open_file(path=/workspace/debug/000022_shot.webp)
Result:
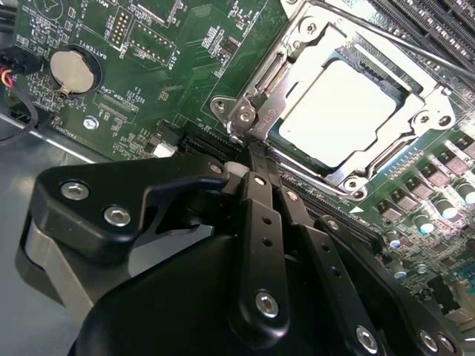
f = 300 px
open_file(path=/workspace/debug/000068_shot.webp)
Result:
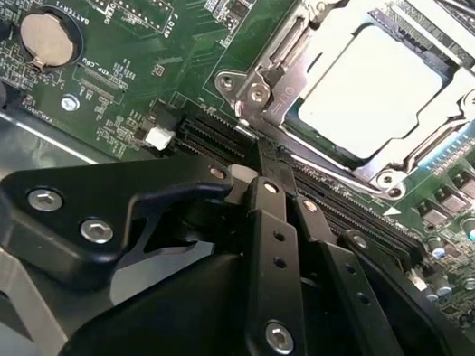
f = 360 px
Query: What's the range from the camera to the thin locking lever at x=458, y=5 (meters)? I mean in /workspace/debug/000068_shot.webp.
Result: Depth: 0.121 m.
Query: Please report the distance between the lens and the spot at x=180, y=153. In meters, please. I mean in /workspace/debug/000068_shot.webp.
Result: I'd estimate 0.163 m.
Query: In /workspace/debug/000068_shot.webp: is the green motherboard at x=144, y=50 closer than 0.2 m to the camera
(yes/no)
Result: yes
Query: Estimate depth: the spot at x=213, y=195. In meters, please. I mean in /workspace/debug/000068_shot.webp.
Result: Somewhere near 0.106 m.
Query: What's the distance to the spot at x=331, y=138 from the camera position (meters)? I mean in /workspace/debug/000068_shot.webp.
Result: It's 0.147 m away.
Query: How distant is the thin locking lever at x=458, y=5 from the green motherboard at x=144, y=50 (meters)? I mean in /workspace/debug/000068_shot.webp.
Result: Approximately 0.114 m.
